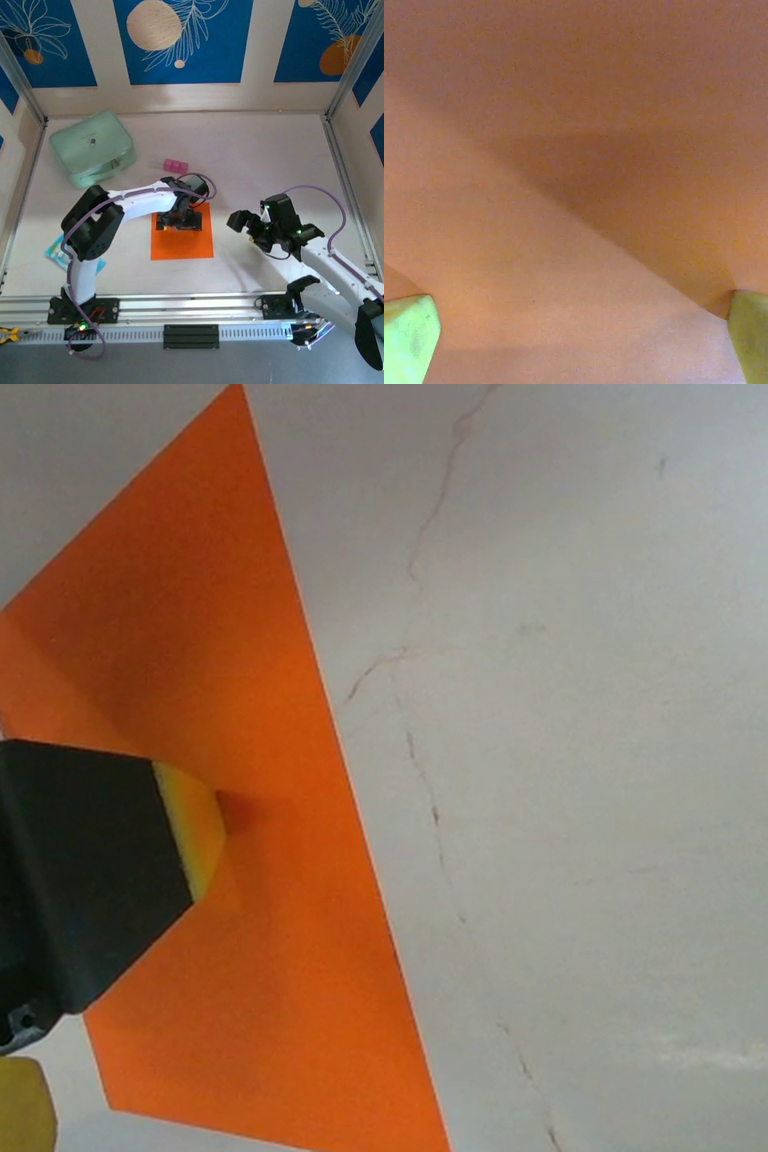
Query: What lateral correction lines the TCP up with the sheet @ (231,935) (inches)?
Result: left: 2.6
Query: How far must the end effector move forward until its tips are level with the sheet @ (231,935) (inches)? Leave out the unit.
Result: 5.0
